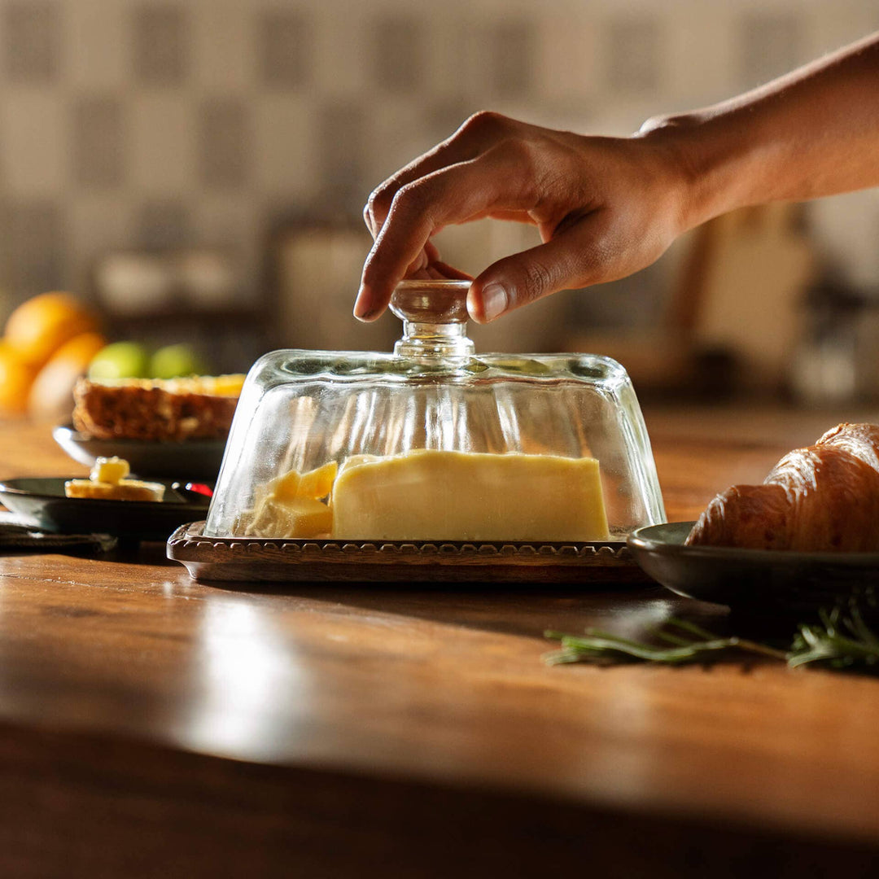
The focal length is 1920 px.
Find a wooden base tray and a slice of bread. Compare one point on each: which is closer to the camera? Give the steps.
Wooden base tray: pixel (400, 561), depth: about 68.4 cm
Slice of bread: pixel (157, 407), depth: about 98.1 cm
Compare the depths: 68.4 < 98.1
Closer: wooden base tray
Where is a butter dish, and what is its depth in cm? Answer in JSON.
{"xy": [436, 446], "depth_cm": 71.2}
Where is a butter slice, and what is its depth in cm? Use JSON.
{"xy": [469, 496], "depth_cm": 69.3}
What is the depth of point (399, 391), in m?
0.725
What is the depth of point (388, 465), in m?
0.694
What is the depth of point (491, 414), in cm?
72.1
